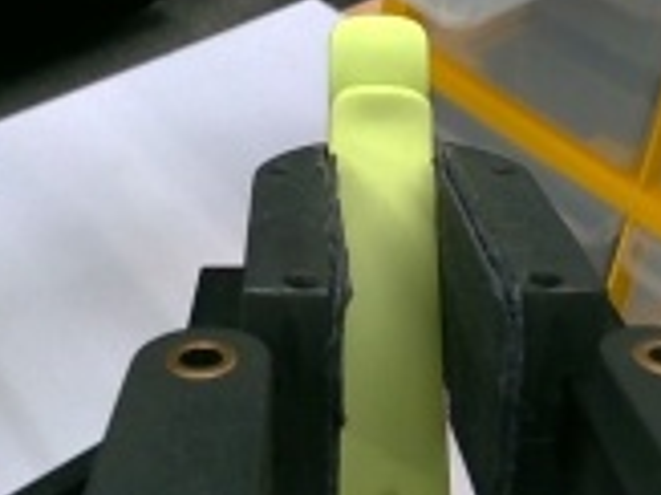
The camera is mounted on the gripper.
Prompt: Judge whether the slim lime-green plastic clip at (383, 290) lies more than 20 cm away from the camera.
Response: no

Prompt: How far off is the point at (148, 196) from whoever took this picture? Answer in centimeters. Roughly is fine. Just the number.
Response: 49

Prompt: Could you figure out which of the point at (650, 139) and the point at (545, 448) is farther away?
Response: point at (650, 139)

